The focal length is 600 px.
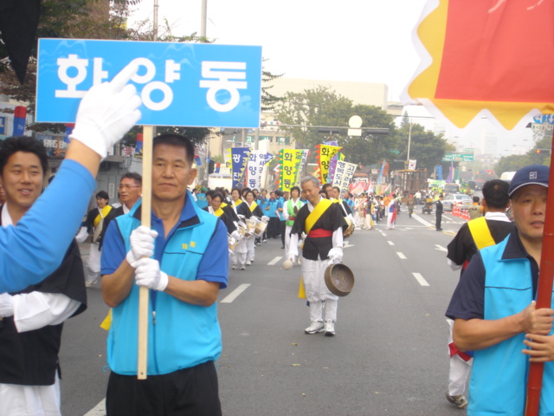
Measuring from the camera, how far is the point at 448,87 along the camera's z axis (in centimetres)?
234

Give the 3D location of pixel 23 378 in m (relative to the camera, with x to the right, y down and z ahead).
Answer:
(-1.11, 0.75, 2.66)

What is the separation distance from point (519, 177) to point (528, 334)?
75 centimetres

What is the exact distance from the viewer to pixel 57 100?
9.53 feet

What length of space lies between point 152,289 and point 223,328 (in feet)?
17.1

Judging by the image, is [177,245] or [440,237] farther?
[440,237]

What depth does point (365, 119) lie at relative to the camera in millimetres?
57594

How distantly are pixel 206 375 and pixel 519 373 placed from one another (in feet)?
4.42

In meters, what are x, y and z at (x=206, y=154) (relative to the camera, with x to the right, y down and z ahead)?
(-3.74, -2.82, 32.03)

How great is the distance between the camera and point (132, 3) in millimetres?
9898

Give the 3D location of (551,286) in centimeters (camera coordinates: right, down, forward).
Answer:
(101, 29, 223)

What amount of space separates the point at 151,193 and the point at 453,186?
69923 mm

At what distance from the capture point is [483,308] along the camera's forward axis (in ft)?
8.26

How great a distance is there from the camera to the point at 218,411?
2820 mm

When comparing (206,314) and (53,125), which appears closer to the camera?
(206,314)

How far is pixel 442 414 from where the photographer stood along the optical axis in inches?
194

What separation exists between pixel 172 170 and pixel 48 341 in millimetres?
974

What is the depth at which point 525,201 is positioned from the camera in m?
2.63

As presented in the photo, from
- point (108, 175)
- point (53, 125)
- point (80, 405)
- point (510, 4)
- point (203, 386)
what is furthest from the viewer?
point (108, 175)

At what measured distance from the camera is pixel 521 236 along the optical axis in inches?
102

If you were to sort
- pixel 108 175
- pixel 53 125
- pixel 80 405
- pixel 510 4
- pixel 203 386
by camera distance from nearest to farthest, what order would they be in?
1. pixel 510 4
2. pixel 203 386
3. pixel 80 405
4. pixel 53 125
5. pixel 108 175

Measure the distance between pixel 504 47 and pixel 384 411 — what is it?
3455 millimetres

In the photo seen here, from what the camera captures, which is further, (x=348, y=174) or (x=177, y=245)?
(x=348, y=174)
